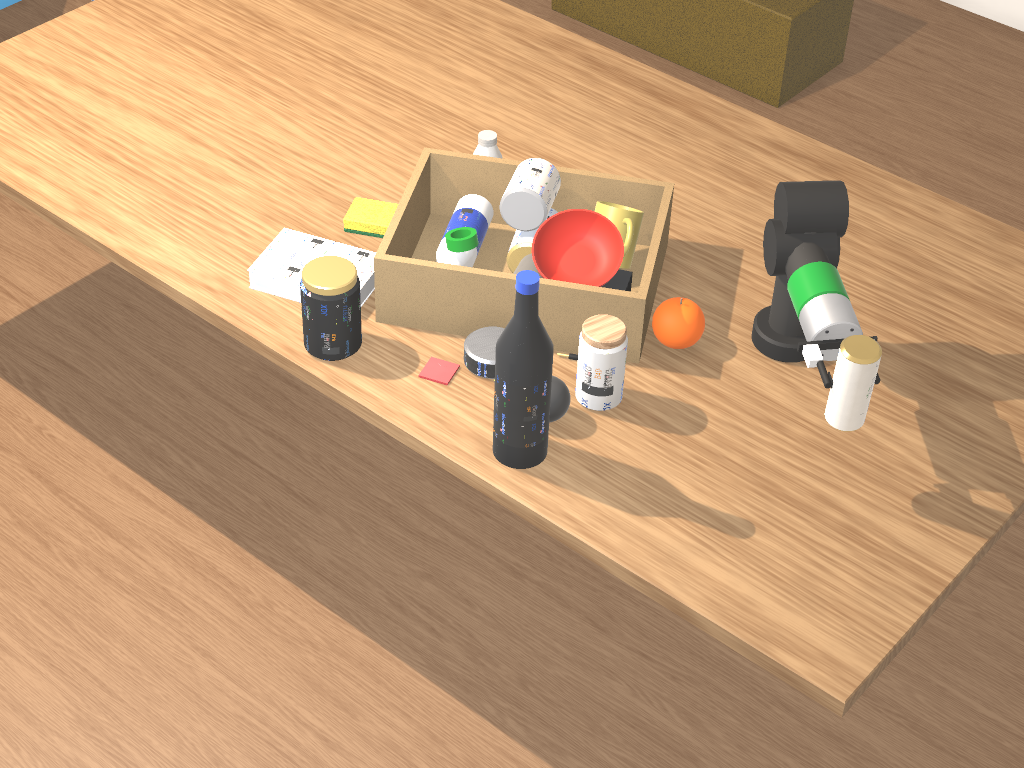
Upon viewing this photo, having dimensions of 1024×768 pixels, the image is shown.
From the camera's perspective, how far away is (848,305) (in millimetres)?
2283

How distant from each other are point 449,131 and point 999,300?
0.97 meters

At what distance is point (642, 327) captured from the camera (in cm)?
246.6

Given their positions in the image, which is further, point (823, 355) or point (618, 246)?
point (618, 246)

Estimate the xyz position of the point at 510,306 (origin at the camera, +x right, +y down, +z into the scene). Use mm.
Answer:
(-2, -113, 2492)

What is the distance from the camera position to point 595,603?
10.038 feet

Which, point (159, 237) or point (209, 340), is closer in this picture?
point (159, 237)

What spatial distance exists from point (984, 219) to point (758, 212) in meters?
0.37

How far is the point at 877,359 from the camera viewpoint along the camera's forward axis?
2163 mm

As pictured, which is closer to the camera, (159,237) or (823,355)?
(823,355)

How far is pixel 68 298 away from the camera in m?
3.67

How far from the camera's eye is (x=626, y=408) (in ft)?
7.99

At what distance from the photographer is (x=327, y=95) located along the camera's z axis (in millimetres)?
3041

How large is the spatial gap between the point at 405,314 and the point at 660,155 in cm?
63.3

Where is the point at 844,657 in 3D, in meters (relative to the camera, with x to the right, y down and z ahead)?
(0.409, 0.336, 2.102)

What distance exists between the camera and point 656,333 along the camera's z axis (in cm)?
251.5

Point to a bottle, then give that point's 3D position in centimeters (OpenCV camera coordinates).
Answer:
(523, 382), at (1.5, -0.2, 223.3)

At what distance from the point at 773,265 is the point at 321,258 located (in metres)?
0.64
